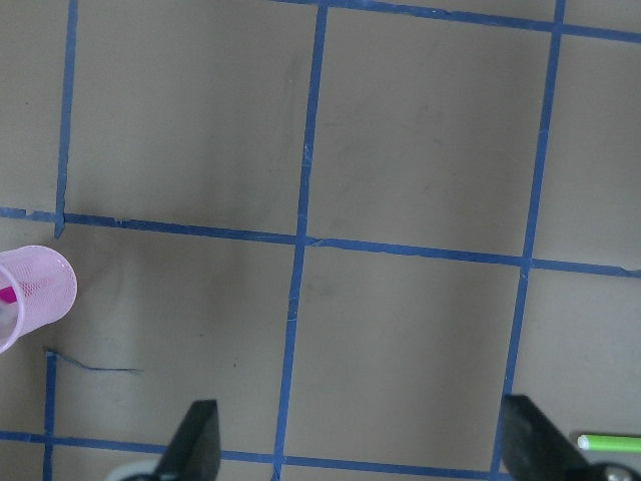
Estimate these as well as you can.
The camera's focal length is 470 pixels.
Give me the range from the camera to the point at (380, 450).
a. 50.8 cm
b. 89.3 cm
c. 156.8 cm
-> a.
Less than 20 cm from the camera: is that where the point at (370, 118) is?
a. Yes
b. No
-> b.
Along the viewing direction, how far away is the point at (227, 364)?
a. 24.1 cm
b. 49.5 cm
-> b.
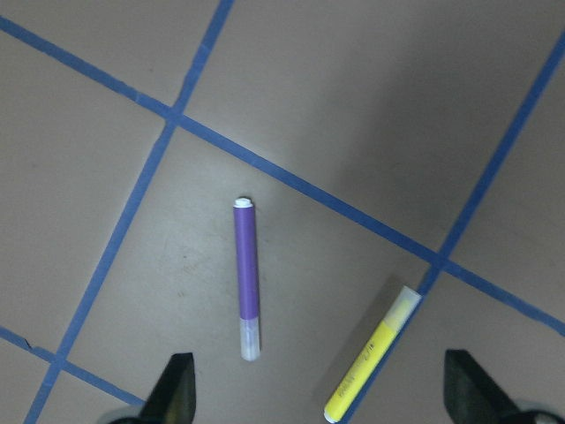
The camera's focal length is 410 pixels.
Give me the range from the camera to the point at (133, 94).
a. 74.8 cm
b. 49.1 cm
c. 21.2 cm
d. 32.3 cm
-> d.
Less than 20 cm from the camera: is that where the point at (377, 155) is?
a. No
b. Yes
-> a.
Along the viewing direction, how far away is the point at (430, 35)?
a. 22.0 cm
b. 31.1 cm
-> b.
